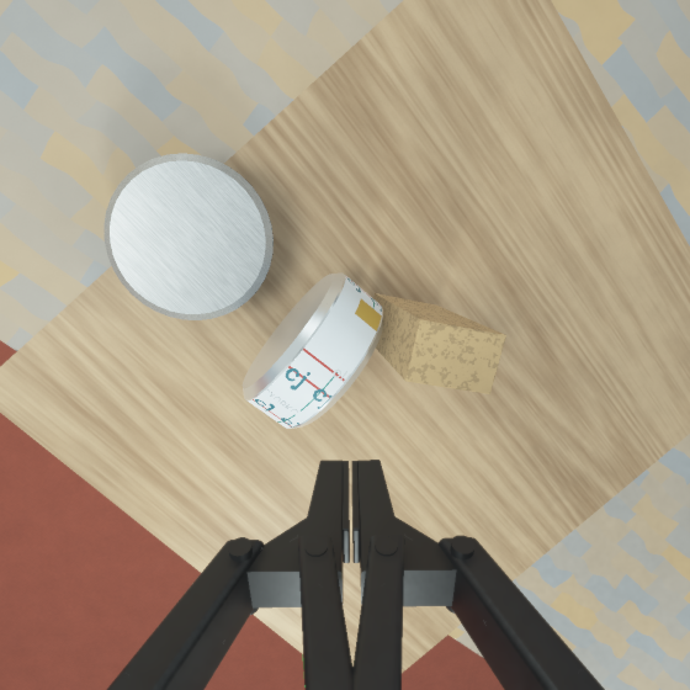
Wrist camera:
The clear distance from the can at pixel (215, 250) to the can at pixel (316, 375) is 0.024 m.
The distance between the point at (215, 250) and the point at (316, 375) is 0.088 m.
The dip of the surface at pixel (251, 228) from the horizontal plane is 0 deg.
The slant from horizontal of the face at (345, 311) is 43 deg.
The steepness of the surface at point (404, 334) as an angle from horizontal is 90 deg.
